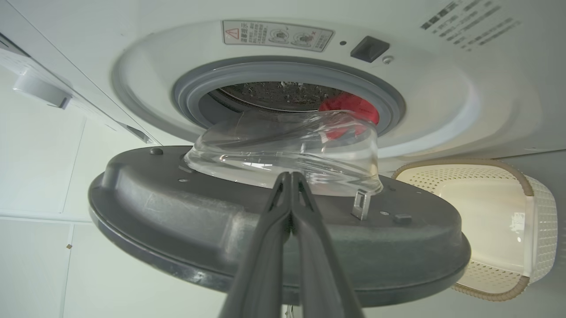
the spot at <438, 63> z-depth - 5.6 in.
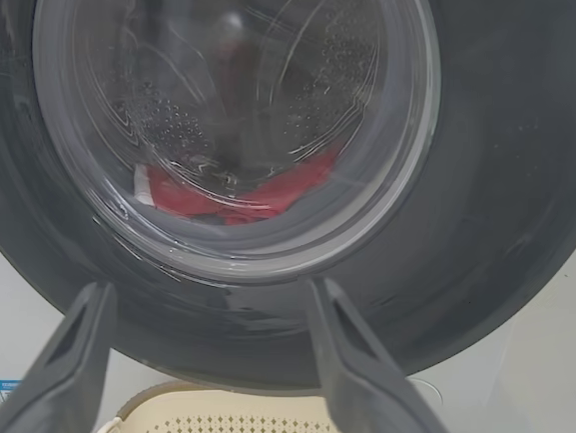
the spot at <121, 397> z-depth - 21.0 in.
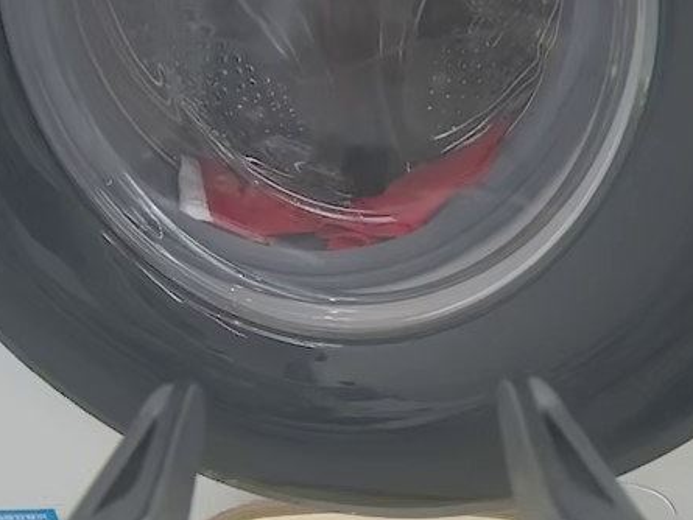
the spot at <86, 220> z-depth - 16.5 in.
